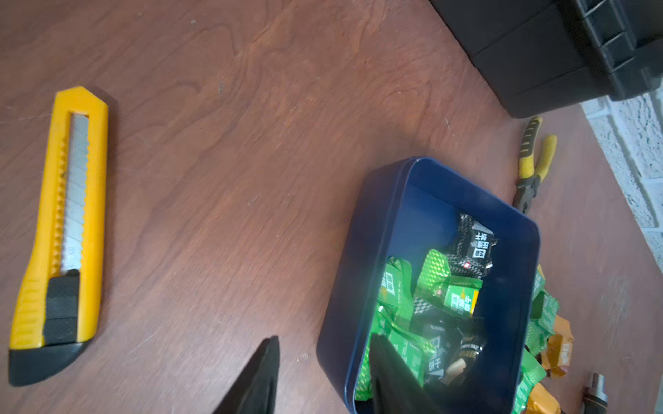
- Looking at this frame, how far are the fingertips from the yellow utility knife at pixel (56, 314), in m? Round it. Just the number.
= 0.15
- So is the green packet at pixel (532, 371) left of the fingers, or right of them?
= right
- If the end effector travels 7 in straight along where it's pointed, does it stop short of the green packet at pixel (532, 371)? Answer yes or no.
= No.
